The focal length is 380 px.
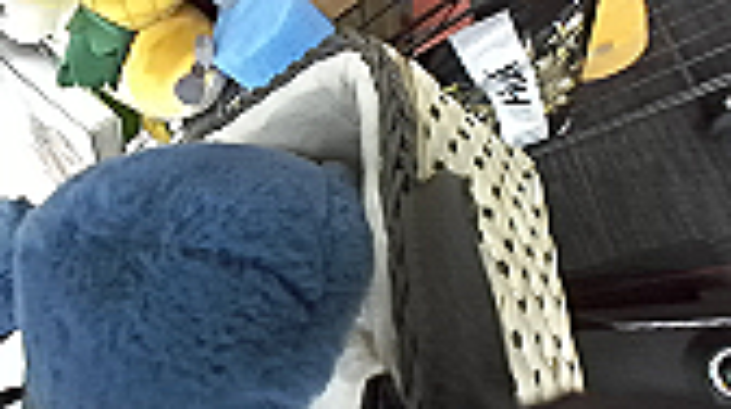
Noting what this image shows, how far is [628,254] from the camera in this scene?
642 millimetres

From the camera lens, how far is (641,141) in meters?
0.650

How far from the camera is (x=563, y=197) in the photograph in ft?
2.350

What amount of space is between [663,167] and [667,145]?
37mm

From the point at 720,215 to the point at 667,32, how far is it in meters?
0.321

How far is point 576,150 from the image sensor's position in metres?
0.717

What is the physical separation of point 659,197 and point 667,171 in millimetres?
45

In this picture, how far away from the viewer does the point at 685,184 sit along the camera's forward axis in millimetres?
605

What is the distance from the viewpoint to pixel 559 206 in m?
0.719

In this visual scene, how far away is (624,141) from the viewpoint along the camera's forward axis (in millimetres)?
667

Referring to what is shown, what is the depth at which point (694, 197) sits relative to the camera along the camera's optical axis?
596 millimetres

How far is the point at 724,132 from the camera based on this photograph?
22.99 inches

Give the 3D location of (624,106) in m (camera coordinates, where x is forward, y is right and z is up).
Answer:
(0.677, 0.484, 0.182)

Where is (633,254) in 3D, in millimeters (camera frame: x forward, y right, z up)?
(636, 469, -79)

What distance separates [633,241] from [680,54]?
324 millimetres

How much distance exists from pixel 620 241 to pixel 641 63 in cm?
31.7

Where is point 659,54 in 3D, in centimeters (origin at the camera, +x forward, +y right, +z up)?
(64.3, 52.0, 26.3)

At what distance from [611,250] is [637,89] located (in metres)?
0.289
